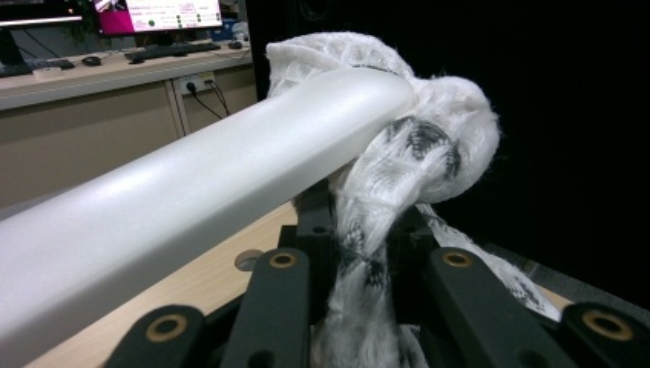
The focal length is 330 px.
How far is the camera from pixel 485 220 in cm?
117.0

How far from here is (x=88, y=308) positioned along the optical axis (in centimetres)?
7.0

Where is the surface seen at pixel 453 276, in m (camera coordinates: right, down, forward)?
(0.025, 0.018, 0.066)

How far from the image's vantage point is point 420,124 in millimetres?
89

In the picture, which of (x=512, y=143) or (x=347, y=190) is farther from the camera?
(x=512, y=143)

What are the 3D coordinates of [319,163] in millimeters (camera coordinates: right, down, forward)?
(-1, -6, 88)

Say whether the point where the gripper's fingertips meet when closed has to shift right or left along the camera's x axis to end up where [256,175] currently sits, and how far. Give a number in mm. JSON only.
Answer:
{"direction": "left", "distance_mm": 26}

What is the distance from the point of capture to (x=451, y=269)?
6.9 centimetres

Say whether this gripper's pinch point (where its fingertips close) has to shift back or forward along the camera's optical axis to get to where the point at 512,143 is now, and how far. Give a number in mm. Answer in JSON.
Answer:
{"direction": "forward", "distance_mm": 869}

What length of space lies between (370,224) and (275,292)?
2.9cm

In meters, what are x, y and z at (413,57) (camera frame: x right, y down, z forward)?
(0.289, -0.416, 1.087)

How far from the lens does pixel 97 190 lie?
0.08 metres

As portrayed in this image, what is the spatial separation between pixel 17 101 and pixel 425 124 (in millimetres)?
1530

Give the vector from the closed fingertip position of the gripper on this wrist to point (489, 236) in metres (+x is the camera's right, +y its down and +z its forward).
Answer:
(0.585, 0.181, 1.081)

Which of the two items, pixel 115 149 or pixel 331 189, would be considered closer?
pixel 331 189

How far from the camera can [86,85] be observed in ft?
4.11

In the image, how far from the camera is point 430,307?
0.245 ft

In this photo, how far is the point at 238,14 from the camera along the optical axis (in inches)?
77.67

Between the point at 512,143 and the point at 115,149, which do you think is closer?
the point at 512,143

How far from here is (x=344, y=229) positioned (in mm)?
82

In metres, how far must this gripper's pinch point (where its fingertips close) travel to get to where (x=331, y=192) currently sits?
0.02

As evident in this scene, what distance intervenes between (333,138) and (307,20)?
54.90 inches

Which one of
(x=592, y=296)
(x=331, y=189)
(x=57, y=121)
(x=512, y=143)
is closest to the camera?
(x=331, y=189)

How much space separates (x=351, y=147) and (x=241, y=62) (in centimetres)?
171.6

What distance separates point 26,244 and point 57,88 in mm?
1492

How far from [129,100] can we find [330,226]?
1.61 meters

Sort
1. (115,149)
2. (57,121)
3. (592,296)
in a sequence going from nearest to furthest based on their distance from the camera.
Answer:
(592,296)
(57,121)
(115,149)
